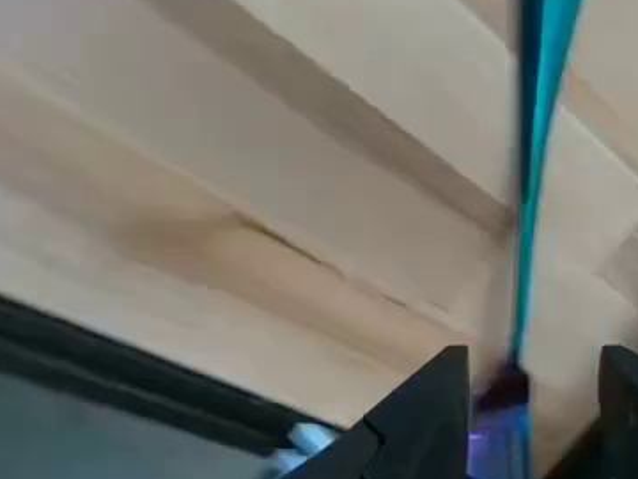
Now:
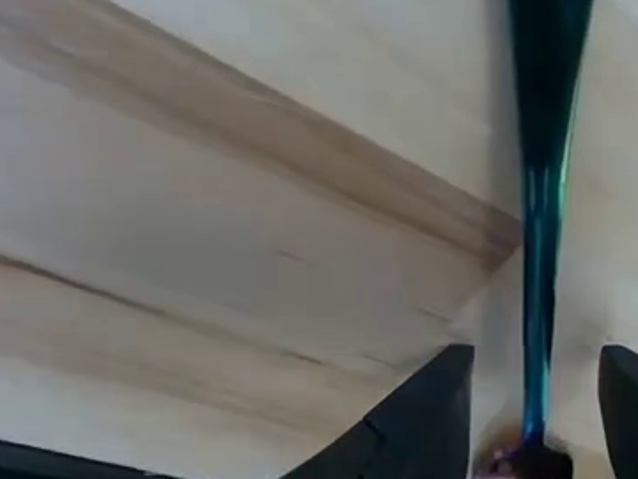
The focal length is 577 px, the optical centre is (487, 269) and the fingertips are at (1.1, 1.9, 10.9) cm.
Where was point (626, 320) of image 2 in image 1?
[562, 278]
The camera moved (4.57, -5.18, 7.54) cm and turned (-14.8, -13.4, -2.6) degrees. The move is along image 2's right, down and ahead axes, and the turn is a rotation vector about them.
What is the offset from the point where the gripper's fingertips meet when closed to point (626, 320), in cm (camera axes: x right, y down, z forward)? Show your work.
In image 1: (562, 278)
Lens distortion: small
With the camera's turn undone = (562, 278) rotated by (14.8, 13.4, 2.6) degrees = (715, 128)
Disparity in y = 128 - 320 = -192 px
Pixels from centre = 128 - 269 = -141 px
Depth = (focal length * move down - pixels from centre * move ahead) / disparity = (577 * (-5.18) - (-141) * 7.54) / (-192) = (-2988.86 - (-1063.14)) / (-192) = -1925.72 / (-192) = 10.0 cm
Right of the camera = (x - centre x) * depth / focal length = (626 - 487) * 10.0 / 577 = 2.4 cm
Down from the camera = (y - centre y) * depth / focal length = (320 - 269) * 10.0 / 577 = 0.9 cm
Offset = (right, down, depth) - fingertips = (2.4, 0.9, 10.0) - (1.1, 1.9, 10.9) = (1.3, -1.0, -0.9) cm
Between the fingers? maybe
